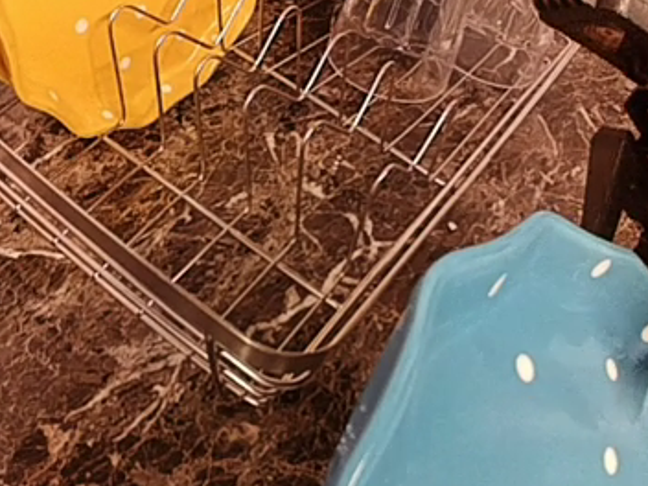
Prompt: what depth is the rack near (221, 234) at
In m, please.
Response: 0.338 m

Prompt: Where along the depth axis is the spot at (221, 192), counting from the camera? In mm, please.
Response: 355 mm

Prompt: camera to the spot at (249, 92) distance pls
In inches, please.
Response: 16.0 in

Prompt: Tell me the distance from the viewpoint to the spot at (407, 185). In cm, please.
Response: 39.0 cm

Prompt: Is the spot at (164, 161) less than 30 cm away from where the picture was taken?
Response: no

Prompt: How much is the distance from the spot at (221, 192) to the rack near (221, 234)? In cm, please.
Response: 2.9 cm

